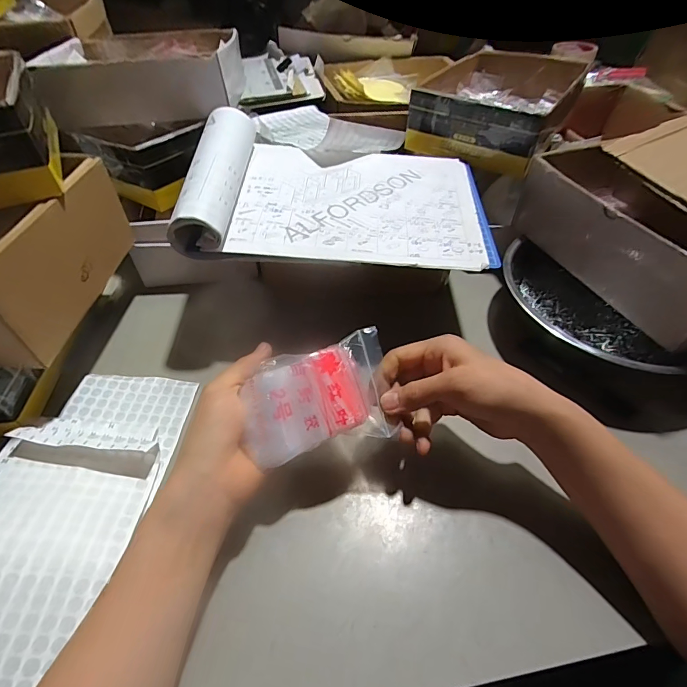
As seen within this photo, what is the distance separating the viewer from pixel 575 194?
42.9 centimetres

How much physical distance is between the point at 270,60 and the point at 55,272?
69.2cm

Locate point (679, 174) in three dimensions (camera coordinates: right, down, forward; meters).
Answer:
(0.364, -0.184, 0.429)

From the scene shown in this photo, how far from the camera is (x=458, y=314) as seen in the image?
20.43 inches

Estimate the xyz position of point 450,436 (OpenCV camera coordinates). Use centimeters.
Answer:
(10.8, 9.4, 39.9)

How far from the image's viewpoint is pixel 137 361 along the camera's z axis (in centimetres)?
45.5

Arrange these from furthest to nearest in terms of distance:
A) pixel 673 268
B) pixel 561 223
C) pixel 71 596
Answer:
1. pixel 561 223
2. pixel 673 268
3. pixel 71 596

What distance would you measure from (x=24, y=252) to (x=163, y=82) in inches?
11.62

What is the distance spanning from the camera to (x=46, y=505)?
324 mm

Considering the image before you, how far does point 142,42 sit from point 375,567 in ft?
2.38

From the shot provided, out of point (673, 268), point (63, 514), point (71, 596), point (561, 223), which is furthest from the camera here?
point (561, 223)

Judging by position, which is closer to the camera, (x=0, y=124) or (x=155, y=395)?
(x=0, y=124)

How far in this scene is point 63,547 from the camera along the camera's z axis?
0.30 m

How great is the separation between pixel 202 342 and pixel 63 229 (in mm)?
189

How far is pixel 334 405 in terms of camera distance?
309 millimetres

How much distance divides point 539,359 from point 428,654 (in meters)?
0.32

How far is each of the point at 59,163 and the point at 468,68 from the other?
2.006 ft

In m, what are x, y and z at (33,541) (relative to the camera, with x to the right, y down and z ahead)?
(-0.237, 0.151, 0.303)

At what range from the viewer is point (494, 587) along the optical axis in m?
0.31

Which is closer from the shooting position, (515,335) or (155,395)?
(155,395)

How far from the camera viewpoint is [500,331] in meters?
0.50

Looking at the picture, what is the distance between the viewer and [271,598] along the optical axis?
1.004 ft
